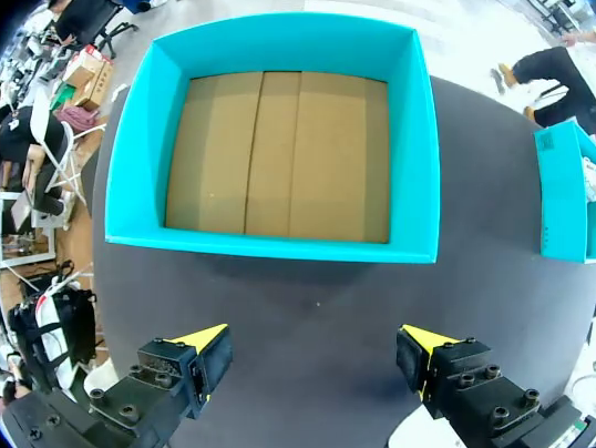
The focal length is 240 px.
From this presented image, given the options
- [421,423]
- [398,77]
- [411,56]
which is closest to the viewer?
[411,56]

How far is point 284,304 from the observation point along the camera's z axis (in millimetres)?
343

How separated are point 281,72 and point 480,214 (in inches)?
16.80

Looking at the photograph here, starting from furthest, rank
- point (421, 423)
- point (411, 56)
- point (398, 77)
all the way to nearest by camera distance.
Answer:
point (421, 423), point (398, 77), point (411, 56)

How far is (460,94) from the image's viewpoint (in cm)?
32.9

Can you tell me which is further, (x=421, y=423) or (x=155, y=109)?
(x=421, y=423)

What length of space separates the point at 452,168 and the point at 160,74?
0.502m

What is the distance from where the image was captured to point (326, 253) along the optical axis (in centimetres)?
20.1

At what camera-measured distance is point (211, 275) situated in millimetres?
349

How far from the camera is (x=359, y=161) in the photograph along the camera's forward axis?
33.4 cm

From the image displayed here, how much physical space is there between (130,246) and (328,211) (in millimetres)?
367

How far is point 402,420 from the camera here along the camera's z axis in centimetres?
32.6

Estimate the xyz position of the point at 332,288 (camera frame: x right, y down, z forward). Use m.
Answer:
(0.052, 0.097, 0.339)

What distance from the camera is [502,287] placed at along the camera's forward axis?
1.048 ft

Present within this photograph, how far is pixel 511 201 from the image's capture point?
32.0 centimetres

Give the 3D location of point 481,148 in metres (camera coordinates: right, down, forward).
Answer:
(0.340, -0.153, 0.326)

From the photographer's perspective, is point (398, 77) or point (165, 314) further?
point (165, 314)

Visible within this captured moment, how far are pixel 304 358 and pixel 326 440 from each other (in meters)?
0.240

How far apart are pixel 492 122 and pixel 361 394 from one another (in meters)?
0.599

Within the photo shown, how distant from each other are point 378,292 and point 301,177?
20.8 cm

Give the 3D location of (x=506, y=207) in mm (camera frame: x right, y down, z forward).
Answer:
(403, -41, 321)

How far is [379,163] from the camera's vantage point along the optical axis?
1.092 feet

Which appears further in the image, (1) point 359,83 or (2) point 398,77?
(1) point 359,83
